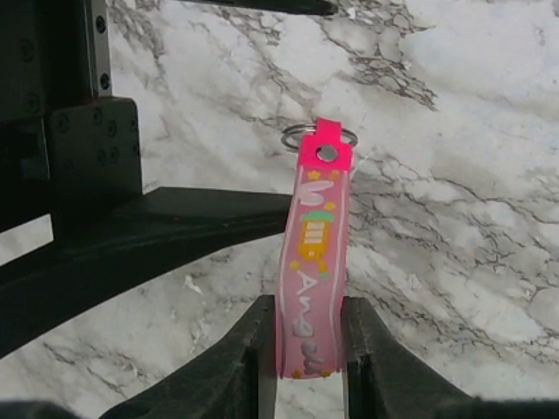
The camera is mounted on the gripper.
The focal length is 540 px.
Could you tell me the width of the pink strap at (316, 232)?
~0.7 inches
Please report the distance between the lens and the pink strap at (316, 232).
~6.0 inches
